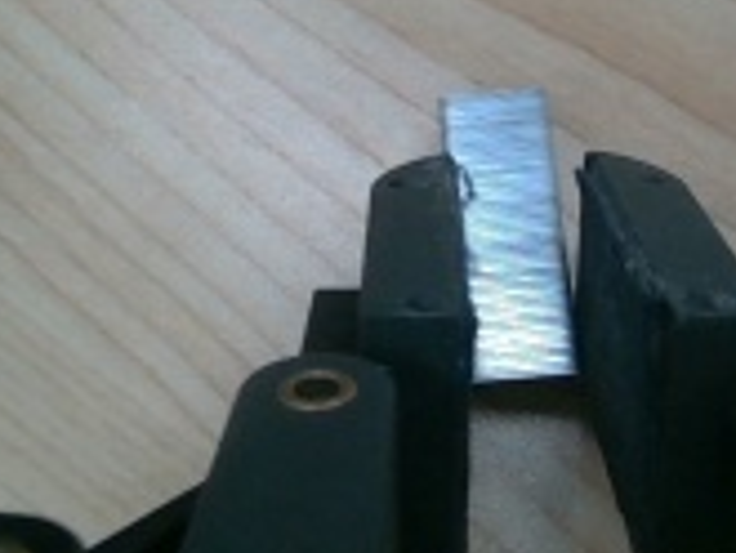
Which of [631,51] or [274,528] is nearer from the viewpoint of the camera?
[274,528]

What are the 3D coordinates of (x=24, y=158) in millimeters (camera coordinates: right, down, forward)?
(-45, -16, 129)

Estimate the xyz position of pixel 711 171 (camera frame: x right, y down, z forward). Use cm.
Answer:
(4.3, -1.3, 11.6)

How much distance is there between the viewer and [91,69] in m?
0.13

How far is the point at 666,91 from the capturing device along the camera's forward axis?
0.398 feet

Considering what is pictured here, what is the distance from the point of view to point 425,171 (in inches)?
3.62

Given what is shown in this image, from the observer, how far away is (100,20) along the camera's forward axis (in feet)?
0.45

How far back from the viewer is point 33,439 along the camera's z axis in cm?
11.4

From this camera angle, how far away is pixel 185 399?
114mm

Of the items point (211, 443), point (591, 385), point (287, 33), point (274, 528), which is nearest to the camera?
point (274, 528)

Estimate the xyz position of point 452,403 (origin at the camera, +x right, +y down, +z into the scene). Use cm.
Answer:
(0.7, 1.0, 7.4)

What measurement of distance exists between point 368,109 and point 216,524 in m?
0.08

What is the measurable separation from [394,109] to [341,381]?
6.1cm

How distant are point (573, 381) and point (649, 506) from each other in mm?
19

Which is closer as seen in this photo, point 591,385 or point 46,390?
point 591,385

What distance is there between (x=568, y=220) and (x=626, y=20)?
0.139 ft

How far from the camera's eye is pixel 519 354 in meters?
0.09

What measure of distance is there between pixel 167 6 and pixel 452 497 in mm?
89

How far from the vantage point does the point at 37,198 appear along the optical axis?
127 mm

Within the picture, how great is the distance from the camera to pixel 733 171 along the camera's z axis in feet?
0.38

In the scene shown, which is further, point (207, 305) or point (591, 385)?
point (207, 305)

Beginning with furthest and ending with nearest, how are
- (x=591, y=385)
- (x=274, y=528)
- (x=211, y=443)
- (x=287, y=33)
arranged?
(x=287, y=33), (x=211, y=443), (x=591, y=385), (x=274, y=528)
